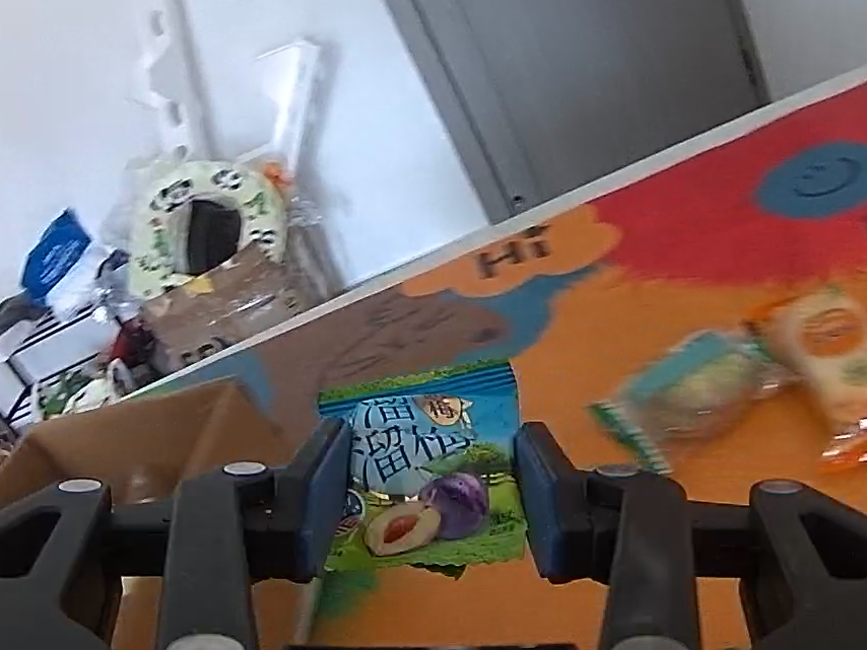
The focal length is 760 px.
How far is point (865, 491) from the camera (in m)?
0.237
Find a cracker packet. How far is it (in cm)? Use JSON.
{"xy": [822, 336], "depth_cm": 28.4}
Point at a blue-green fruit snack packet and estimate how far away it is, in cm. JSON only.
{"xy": [434, 496], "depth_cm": 13.0}
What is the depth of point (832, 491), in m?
0.246
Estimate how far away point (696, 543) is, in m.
0.088
